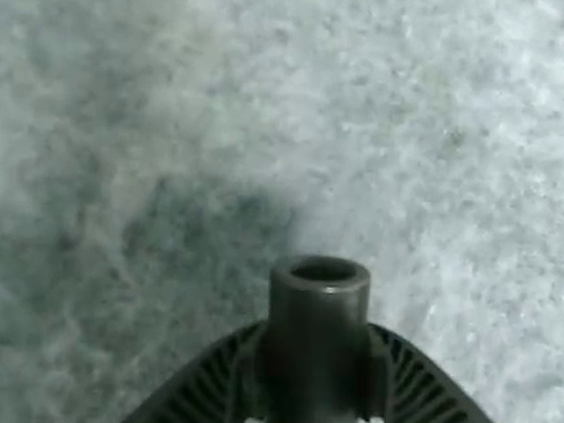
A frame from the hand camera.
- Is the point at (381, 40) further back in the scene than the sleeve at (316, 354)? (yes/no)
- Yes.
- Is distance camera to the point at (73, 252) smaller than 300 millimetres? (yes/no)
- Yes.
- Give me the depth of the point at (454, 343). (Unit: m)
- 0.144 metres.
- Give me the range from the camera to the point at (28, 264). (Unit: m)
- 0.136 metres.
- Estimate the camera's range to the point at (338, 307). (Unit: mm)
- 106 millimetres.
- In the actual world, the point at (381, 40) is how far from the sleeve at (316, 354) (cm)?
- 9.3 centimetres.
